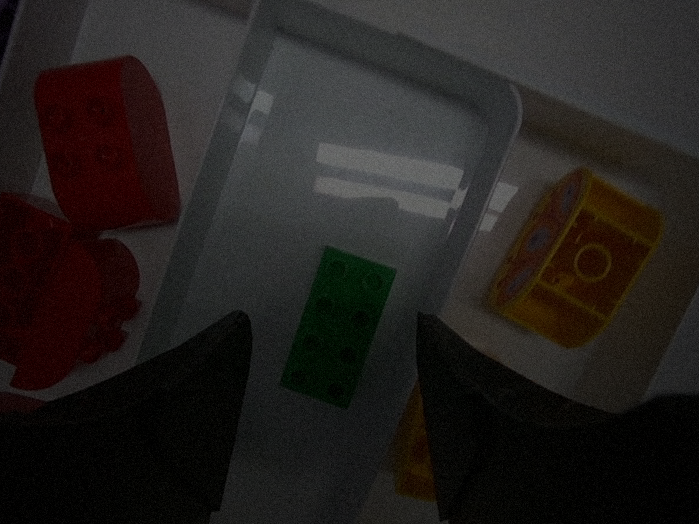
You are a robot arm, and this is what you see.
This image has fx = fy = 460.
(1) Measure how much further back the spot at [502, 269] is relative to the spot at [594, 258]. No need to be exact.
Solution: Estimated 0.03 m.
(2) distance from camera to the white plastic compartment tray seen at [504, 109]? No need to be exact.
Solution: It's about 0.17 m away.
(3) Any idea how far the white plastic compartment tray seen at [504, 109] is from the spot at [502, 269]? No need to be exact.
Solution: Roughly 0.06 m.
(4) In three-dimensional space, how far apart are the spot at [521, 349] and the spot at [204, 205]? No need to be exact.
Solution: That's roughly 0.15 m.
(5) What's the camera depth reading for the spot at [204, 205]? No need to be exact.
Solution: Maybe 0.19 m.
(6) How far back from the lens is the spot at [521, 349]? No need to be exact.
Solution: 0.21 m from the camera.
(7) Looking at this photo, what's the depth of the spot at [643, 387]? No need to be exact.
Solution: It's about 0.17 m away.
